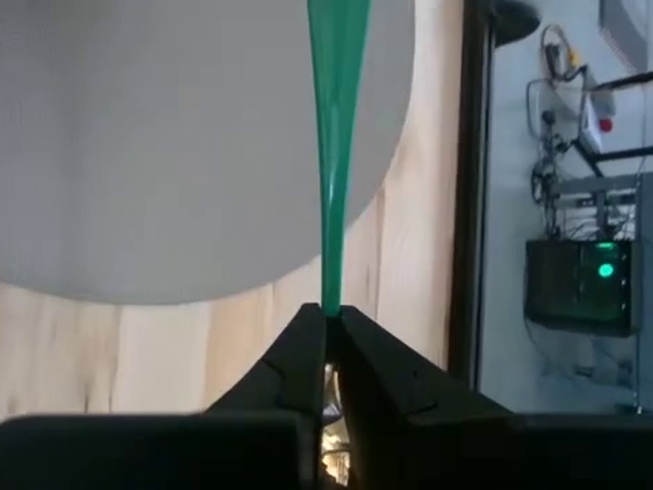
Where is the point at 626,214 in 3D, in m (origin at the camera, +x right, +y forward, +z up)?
(1.885, 2.966, 0.194)

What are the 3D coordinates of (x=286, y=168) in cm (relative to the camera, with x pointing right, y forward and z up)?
(-2.3, 25.2, 4.4)

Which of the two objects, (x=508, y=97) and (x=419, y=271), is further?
(x=508, y=97)

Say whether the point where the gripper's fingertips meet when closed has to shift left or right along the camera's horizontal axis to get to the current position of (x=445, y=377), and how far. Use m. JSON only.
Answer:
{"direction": "right", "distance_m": 0.017}

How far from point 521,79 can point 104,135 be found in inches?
133.16

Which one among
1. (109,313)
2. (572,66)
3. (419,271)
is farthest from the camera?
(572,66)

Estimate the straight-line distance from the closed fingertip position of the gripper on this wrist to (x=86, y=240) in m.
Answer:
0.122

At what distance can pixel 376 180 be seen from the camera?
308 millimetres

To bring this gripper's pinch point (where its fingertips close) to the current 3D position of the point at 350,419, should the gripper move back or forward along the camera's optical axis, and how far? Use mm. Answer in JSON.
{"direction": "back", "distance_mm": 21}

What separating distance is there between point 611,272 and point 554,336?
2.105 feet

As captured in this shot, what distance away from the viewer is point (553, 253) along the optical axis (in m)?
2.888

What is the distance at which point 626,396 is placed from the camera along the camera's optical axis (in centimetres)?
290.4

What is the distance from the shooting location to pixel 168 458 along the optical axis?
0.118ft

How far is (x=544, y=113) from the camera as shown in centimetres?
335.9

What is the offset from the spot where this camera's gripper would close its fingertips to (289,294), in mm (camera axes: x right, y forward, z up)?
(-23, 144, -9)

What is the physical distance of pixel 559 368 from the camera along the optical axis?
319.9 centimetres

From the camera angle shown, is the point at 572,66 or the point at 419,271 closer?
the point at 419,271

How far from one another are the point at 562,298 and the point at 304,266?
114.16 inches

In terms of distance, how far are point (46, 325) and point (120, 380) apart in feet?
0.129

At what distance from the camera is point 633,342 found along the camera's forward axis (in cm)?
258.2

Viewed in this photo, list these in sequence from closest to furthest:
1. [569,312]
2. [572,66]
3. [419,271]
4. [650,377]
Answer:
[419,271]
[650,377]
[569,312]
[572,66]

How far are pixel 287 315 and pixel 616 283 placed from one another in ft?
9.422

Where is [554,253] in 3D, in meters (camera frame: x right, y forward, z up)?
(1.408, 2.889, -0.055)

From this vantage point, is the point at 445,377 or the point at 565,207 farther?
the point at 565,207

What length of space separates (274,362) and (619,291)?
118.37 inches

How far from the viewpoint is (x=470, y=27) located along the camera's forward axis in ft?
1.302

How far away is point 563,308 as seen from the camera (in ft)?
9.030
